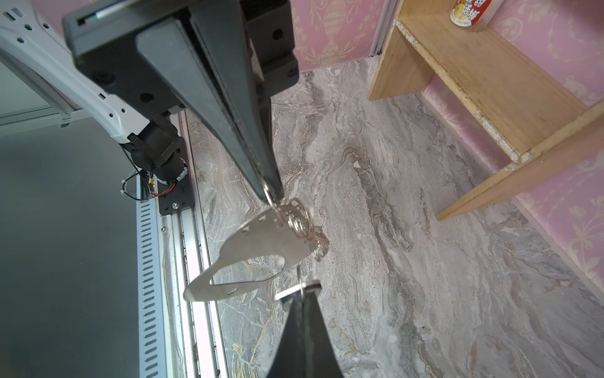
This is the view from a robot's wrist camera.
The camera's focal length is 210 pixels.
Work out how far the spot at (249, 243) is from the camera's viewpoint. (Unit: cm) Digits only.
10.8
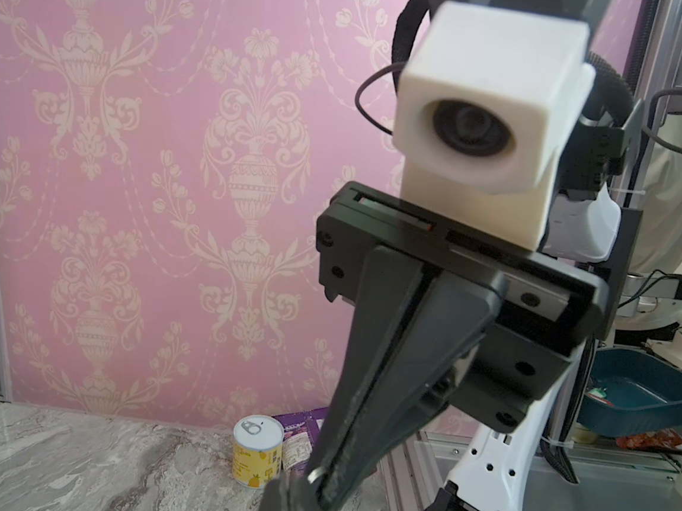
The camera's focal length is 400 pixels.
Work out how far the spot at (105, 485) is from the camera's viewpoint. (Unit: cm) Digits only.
50.9
